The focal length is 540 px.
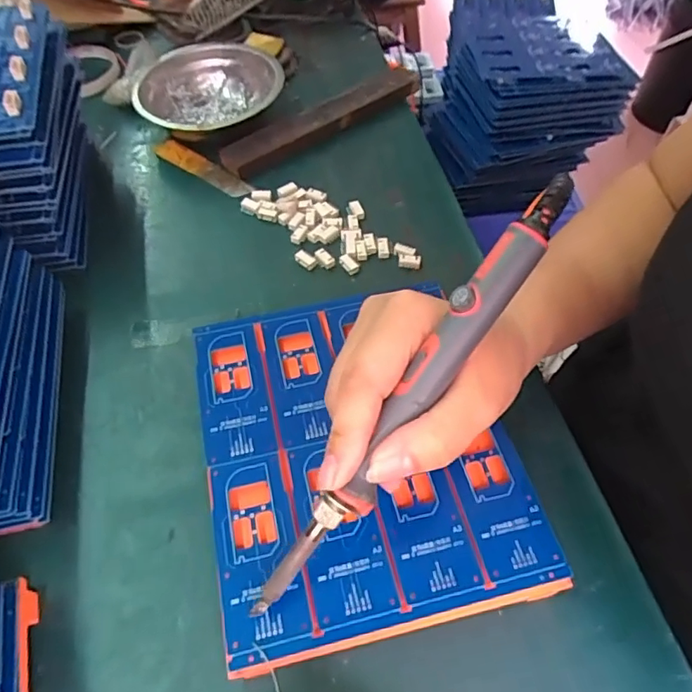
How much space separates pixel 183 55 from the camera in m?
0.499

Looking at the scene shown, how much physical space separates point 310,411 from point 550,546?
0.455 ft

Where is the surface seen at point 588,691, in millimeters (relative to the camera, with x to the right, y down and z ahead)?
(113, 161, 252)

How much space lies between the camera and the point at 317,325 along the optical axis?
339 millimetres

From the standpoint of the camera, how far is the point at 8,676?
9.28 inches

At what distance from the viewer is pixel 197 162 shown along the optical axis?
0.462 meters

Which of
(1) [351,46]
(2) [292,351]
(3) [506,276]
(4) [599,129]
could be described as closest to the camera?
(3) [506,276]

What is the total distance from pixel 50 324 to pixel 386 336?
235 millimetres

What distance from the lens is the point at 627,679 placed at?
0.835 feet

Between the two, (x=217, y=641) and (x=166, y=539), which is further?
(x=166, y=539)

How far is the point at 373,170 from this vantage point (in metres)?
0.454

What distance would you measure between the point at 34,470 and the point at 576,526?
0.951 feet

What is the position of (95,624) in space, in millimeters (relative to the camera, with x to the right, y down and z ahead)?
(-122, 136, 264)

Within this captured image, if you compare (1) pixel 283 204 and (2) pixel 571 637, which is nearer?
(2) pixel 571 637

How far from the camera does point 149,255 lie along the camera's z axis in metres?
0.406

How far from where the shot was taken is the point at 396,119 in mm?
488

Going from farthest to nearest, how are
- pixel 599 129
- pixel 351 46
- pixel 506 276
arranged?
pixel 599 129, pixel 351 46, pixel 506 276

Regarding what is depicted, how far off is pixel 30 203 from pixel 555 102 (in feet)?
2.099

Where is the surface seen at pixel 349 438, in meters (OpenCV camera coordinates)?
(0.001, 0.036, 0.209)

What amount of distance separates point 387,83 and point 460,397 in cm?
39.0

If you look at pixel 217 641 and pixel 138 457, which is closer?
pixel 217 641

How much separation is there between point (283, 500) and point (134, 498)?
0.091 metres

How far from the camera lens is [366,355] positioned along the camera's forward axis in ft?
0.712
